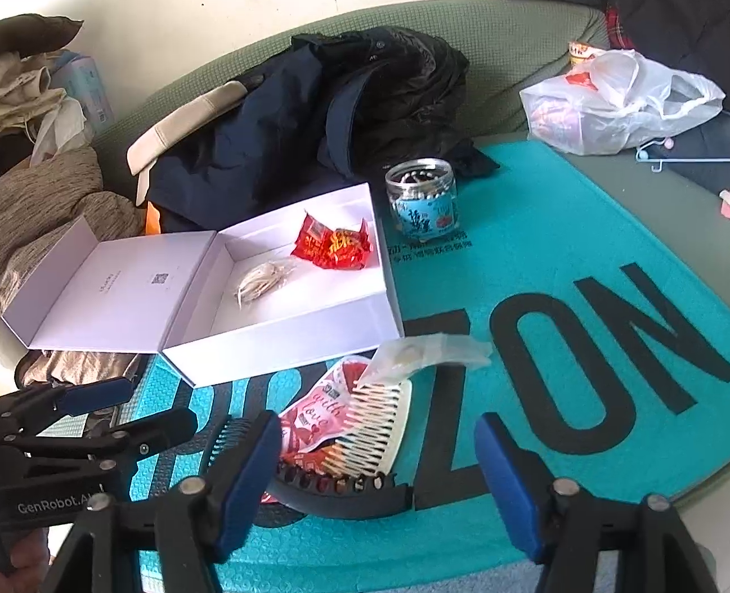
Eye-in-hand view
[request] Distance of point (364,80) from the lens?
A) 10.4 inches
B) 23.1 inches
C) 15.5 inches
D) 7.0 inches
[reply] C)
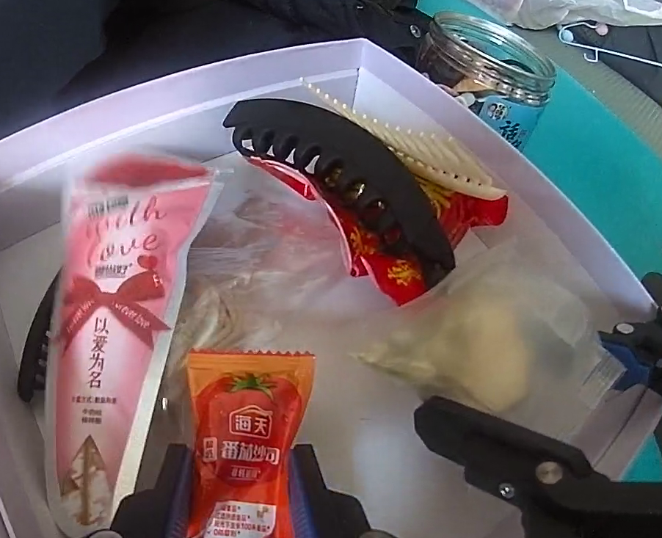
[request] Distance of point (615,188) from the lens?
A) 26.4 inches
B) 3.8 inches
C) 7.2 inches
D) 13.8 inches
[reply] D)
